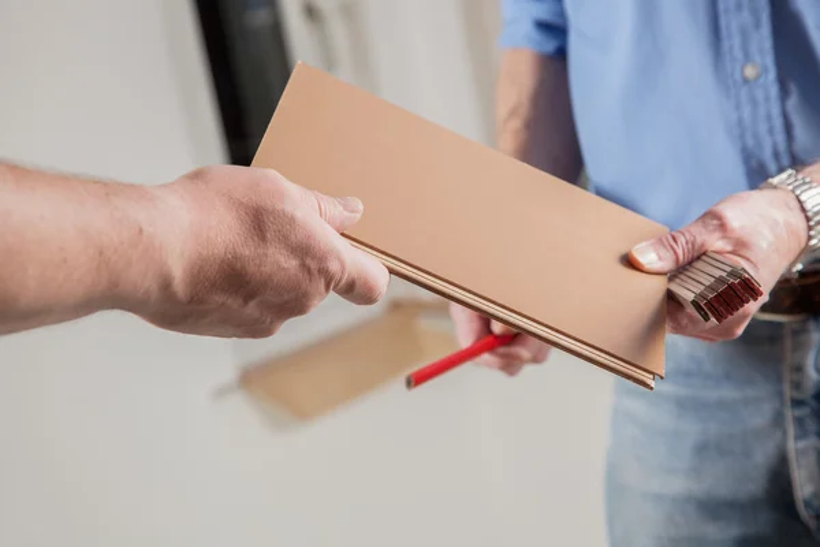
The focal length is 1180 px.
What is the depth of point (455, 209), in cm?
85.5
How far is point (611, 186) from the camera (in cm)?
101.8
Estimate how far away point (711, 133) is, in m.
0.96
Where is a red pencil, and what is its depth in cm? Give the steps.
Position in the image: (457, 358)
Endpoints: (405, 383), (514, 334)
Size in the image = √((514 - 405)² + (383 - 334)²) = 120 px
Physical size ≈ 9.5 cm
Distance = focal length · physical size / size in the image = 1180 · 9.5 / 120 = 93.4 cm
